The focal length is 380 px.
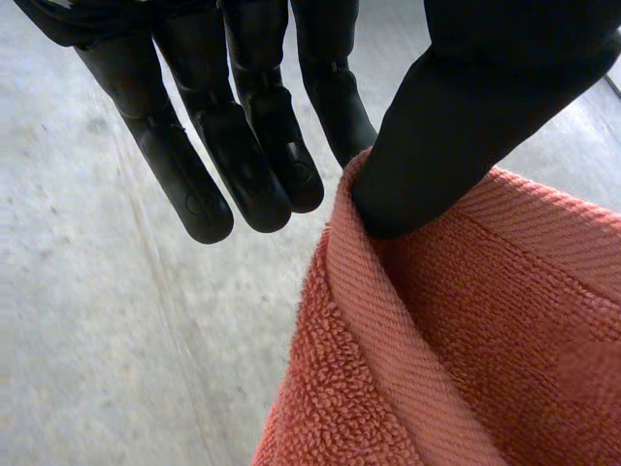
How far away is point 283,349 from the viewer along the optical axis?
2.541 feet

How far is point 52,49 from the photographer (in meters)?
0.891
